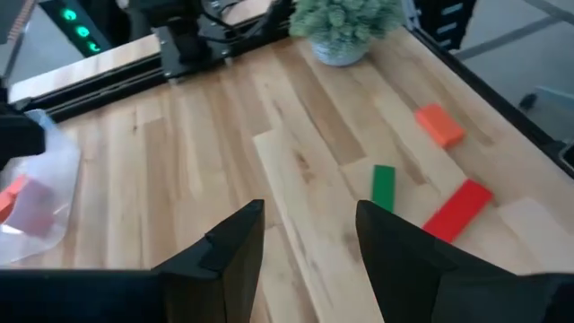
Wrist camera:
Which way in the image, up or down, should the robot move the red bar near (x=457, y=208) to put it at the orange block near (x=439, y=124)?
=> up
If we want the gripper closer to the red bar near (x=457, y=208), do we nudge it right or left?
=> right
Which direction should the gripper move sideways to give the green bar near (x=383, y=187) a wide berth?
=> left
